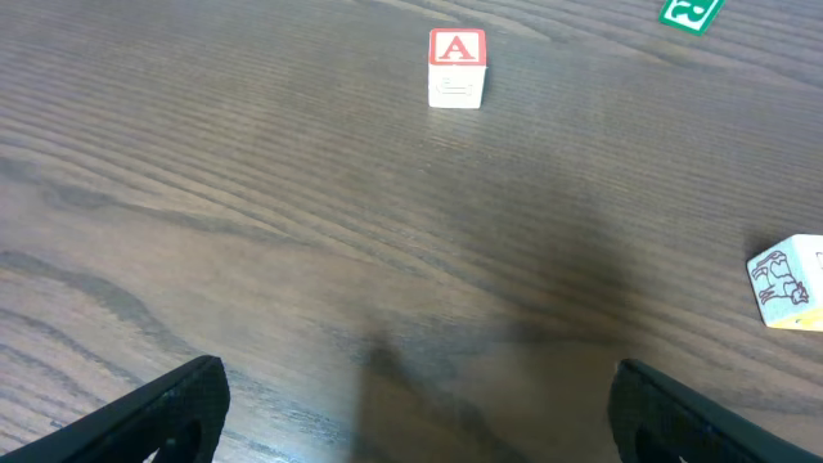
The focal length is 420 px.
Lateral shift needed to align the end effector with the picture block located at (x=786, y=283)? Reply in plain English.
The sideways correction needed to align the end effector with the picture block located at (x=786, y=283) is 15.3 cm right.
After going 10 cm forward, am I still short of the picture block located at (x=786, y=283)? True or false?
false
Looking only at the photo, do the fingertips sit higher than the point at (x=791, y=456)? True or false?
True.
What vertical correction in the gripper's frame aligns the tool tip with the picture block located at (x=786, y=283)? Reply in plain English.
In the gripper's frame, the vertical correction needed to align with the picture block located at (x=786, y=283) is 2.1 cm down.
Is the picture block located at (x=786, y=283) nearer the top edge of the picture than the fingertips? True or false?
True.
